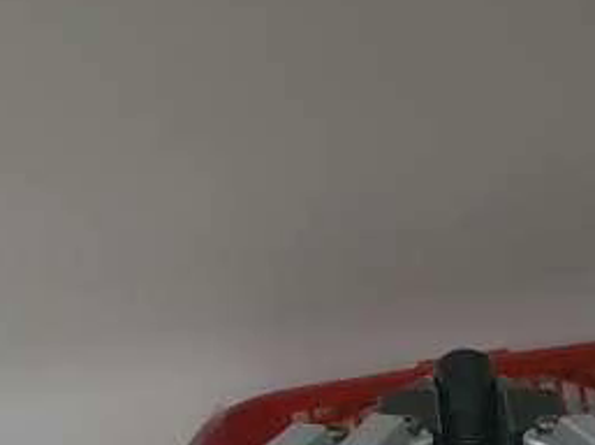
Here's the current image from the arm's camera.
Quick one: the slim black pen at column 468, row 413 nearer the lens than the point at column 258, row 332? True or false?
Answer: True.
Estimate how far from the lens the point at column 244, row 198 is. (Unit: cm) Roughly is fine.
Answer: 45 cm.
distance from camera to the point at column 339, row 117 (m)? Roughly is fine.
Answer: The depth is 0.43 m.
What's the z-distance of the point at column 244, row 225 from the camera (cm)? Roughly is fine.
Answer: Its depth is about 45 cm.
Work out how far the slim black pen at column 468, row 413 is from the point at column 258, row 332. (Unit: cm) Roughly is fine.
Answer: approx 27 cm
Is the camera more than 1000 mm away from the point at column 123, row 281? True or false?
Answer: False.
